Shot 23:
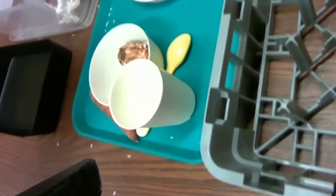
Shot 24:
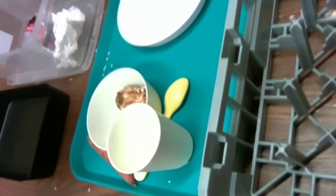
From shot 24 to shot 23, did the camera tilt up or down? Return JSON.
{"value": "down"}

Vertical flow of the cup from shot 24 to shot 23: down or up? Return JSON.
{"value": "up"}

